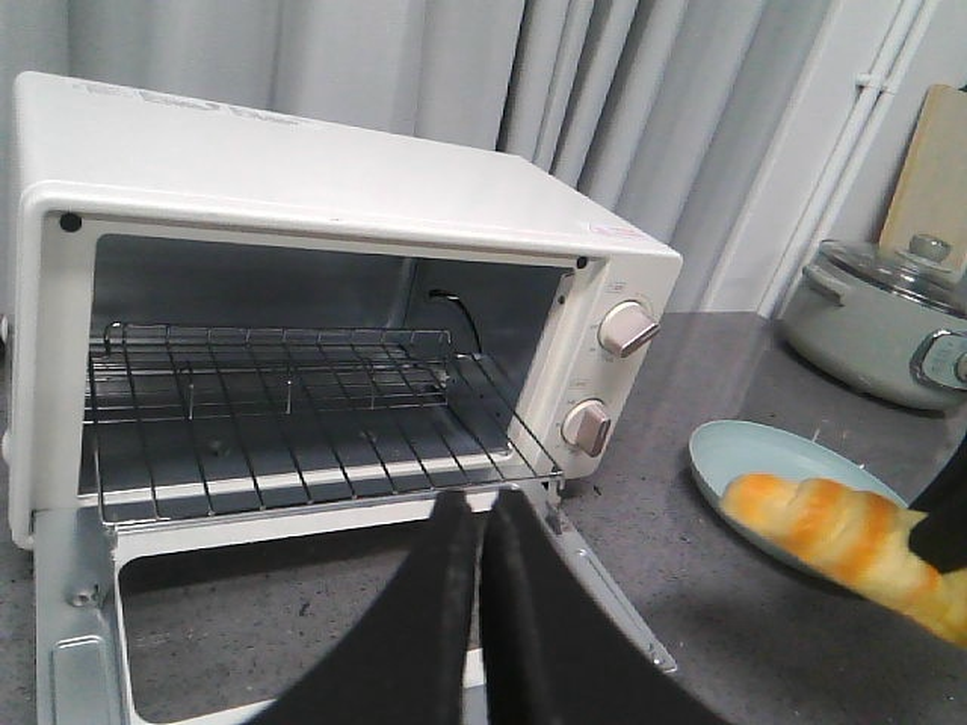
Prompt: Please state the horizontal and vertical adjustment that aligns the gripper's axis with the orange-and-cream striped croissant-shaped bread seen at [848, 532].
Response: right 17.8cm, then down 14.5cm

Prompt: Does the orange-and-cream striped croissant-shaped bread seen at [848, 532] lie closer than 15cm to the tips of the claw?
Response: no

